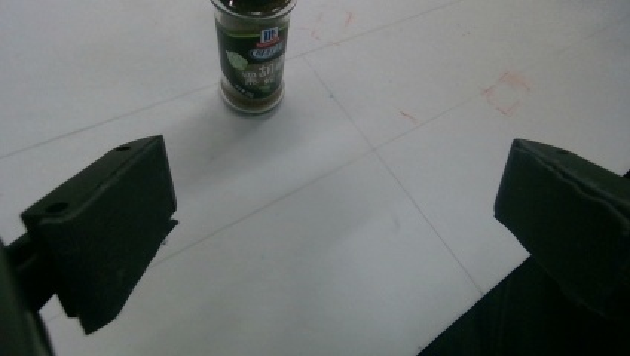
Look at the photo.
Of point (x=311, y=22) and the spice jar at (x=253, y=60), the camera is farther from point (x=311, y=22).
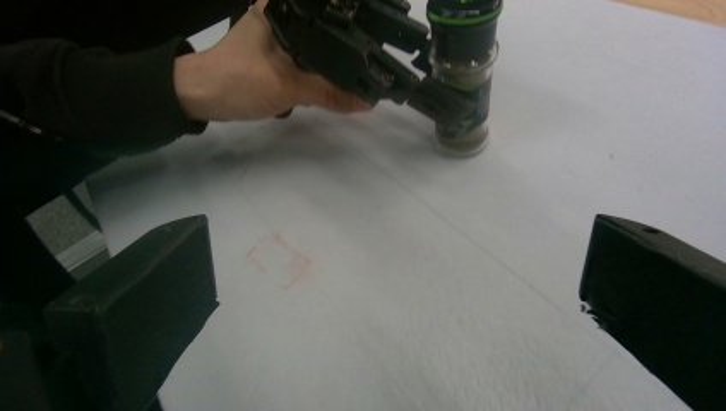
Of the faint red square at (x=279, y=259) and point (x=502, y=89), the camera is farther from point (x=502, y=89).
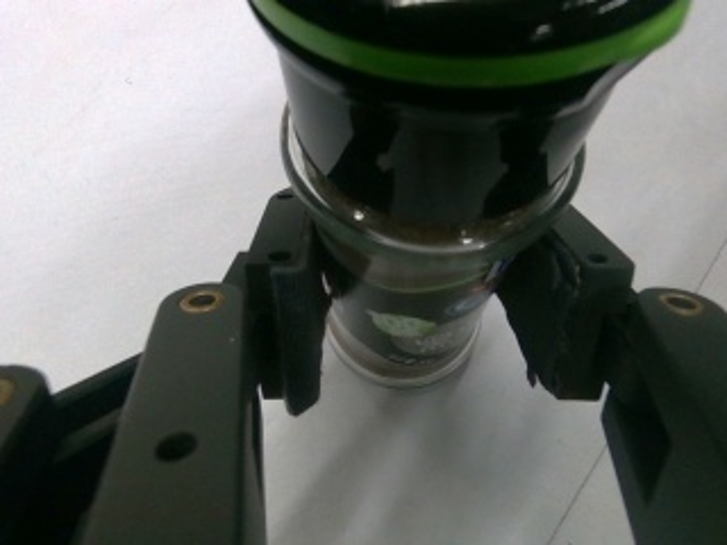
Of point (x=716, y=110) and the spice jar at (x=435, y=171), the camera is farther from point (x=716, y=110).
